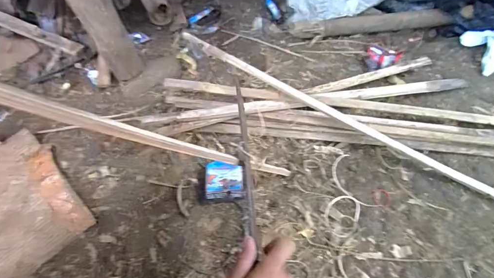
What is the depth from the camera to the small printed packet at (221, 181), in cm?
58.1
